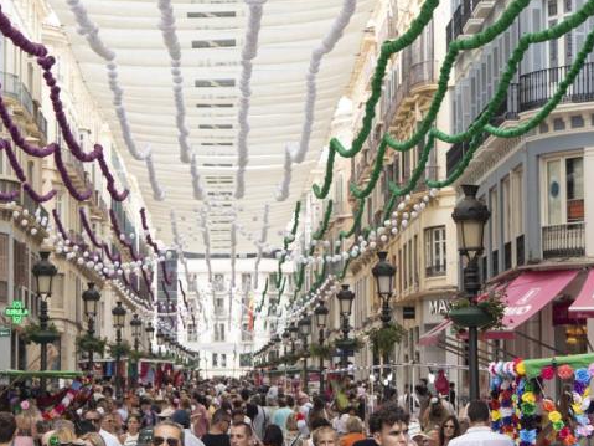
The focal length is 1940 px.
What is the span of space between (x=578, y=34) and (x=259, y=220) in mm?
32577

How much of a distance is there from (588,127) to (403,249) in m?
30.9

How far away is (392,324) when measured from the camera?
46147 millimetres

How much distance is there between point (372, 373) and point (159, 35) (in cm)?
2638

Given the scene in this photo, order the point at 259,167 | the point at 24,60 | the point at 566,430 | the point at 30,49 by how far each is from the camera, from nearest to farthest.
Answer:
the point at 566,430
the point at 30,49
the point at 259,167
the point at 24,60

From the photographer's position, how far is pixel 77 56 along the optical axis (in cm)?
3315

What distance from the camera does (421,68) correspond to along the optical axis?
62.9 metres

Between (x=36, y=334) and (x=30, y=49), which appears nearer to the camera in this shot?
(x=30, y=49)

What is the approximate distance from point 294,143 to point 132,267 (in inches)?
449

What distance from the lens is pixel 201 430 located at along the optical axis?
25.2 meters

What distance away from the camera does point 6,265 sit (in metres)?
64.7

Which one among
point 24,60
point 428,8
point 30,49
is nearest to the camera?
point 428,8

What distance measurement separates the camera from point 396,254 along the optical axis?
7645 cm

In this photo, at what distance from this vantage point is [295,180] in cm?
5960

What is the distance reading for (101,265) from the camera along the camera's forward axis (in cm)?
5838

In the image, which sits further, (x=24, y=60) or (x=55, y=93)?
(x=24, y=60)

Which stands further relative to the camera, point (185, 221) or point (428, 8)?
point (185, 221)

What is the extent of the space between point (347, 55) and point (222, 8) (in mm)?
7148

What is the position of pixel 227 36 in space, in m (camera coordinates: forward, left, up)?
(30.17, 1.08, 2.90)

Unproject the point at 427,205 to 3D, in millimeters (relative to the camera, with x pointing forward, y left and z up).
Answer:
(63961, -4265, 573)

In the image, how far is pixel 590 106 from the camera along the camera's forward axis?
1635 inches

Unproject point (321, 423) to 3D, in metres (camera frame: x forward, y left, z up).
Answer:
(14.03, -0.18, -1.44)

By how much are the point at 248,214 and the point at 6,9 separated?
11.5m
